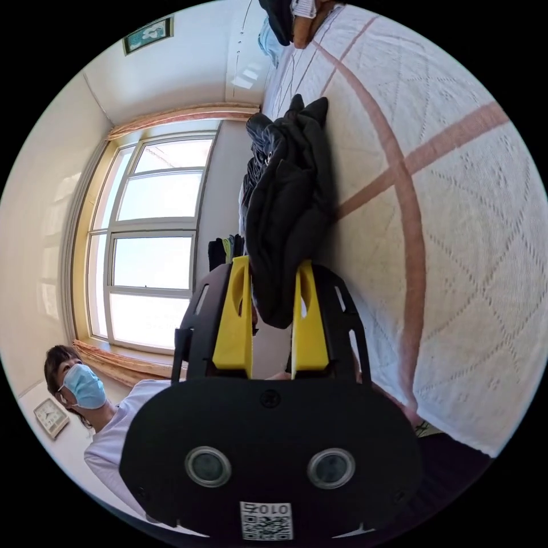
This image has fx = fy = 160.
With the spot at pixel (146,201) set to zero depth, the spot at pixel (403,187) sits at -1.37 m.
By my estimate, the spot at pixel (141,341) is 1.51 m from the camera.
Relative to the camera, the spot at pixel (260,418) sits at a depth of 0.04 m.
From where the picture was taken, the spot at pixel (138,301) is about 1.50 m away.
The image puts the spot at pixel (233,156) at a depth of 1.41 m.
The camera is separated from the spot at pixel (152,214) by 1.45 m.
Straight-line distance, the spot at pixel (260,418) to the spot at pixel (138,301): 2.21 m.
